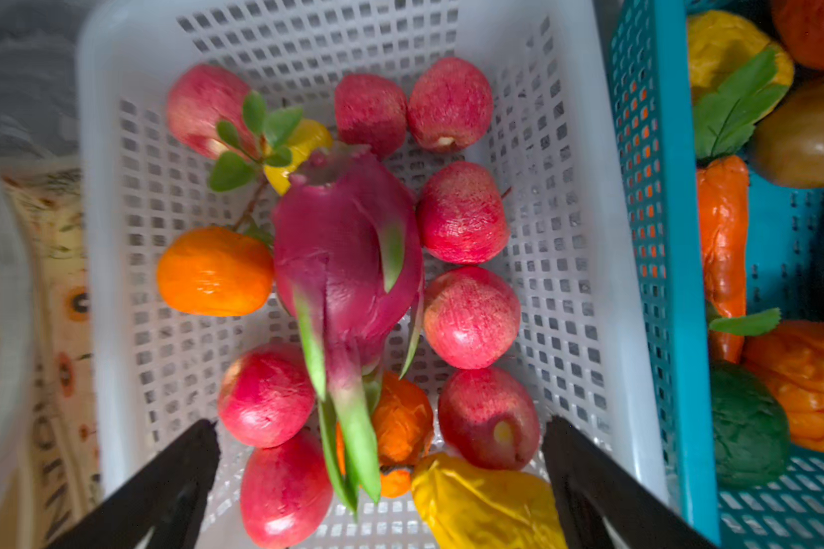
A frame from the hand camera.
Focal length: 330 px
[request] If a spotlight crossed the photo starting at the right edge, would it light the orange located at (214, 272) after or before lighting the centre?
[reply] after
[request] In this frame rotated by 180 degrees, is the dragon fruit located at (349, 270) to the right or left of the orange located at (214, 272)?
[reply] left
